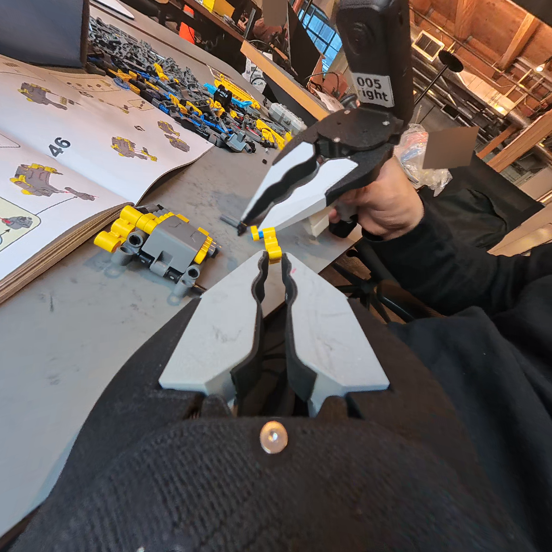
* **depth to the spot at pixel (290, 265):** 4.6 in
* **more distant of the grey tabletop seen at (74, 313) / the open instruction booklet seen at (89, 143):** the open instruction booklet
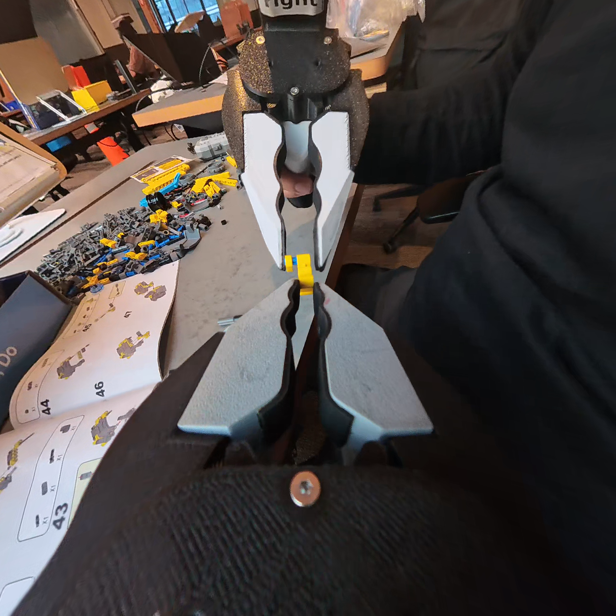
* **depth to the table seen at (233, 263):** 12.2 in
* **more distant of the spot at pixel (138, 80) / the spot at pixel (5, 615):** the spot at pixel (138, 80)
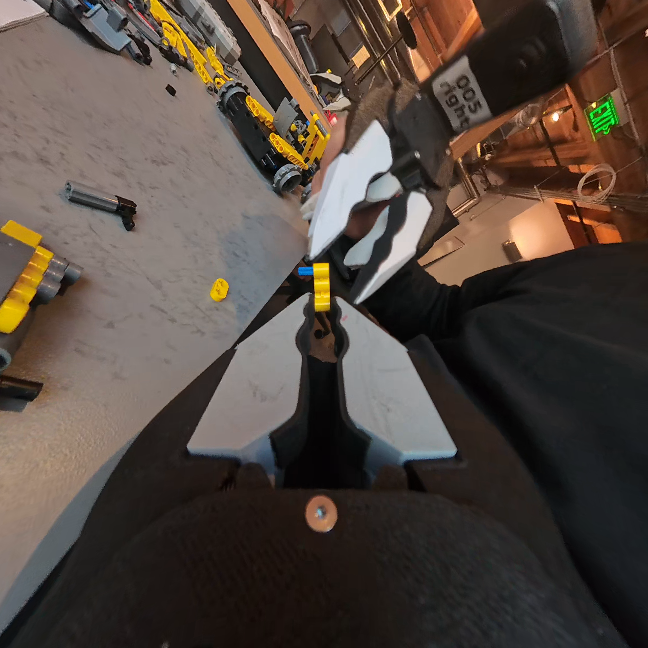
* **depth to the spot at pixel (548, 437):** 5.8 in
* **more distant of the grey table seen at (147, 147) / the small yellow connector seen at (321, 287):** the grey table
